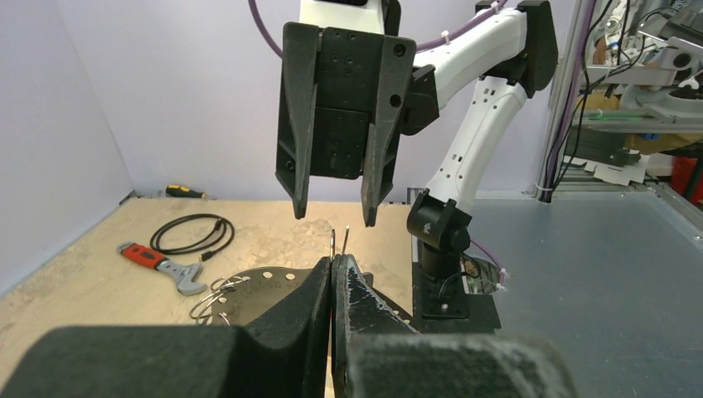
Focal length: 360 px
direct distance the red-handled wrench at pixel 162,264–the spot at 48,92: 44 cm.
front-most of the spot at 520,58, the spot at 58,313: The spot at 520,58.
